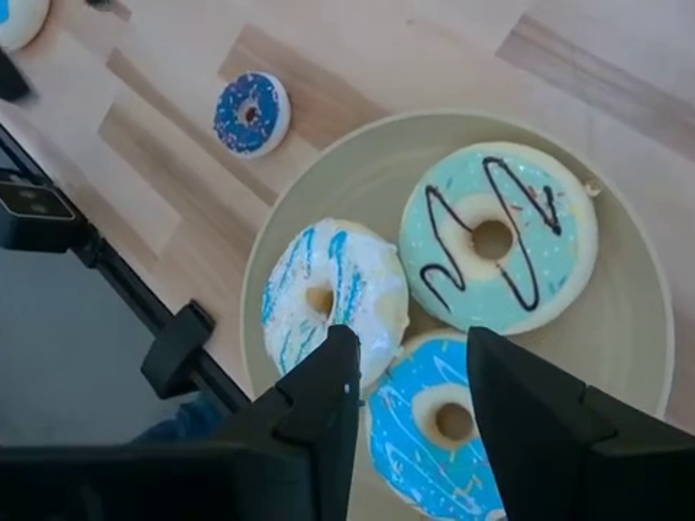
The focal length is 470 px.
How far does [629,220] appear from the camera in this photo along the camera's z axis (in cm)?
17.9

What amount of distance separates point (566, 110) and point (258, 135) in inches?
6.33

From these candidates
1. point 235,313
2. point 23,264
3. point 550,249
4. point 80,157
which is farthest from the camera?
point 23,264

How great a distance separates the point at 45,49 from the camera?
1.267 feet

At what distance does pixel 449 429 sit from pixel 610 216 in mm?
113

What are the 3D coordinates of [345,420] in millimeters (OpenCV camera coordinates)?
(0, 27, 79)

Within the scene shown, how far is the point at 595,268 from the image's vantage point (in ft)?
0.629

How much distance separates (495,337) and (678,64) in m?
0.176

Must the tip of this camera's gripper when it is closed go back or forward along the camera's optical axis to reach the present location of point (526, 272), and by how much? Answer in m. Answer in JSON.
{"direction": "forward", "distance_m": 0.075}

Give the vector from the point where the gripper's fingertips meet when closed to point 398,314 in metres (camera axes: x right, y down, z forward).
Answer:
(0.006, 0.004, 0.089)

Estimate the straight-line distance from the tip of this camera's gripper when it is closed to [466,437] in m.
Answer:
0.112

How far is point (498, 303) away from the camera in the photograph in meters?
0.188

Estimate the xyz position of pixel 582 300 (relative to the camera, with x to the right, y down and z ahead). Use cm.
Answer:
(10.0, 1.7, 19.4)

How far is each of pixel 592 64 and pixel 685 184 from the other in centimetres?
6.7

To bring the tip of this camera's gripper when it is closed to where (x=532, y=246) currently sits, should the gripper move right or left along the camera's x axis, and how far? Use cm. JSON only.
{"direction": "right", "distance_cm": 5.7}

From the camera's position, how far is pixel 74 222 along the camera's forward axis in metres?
0.334

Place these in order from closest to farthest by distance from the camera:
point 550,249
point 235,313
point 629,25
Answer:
point 550,249 < point 629,25 < point 235,313

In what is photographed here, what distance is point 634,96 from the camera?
19.8 centimetres

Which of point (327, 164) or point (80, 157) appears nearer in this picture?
point (327, 164)

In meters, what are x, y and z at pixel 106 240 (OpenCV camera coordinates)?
(-0.171, -0.014, 0.340)

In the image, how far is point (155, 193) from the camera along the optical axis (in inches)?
12.68

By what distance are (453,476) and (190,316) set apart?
0.183 meters

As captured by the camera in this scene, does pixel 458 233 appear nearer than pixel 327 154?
Yes

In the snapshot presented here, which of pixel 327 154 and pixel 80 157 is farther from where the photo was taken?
pixel 80 157

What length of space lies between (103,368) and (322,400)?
4.249ft

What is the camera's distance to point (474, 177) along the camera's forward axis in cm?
19.2

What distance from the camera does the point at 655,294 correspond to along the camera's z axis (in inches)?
7.01
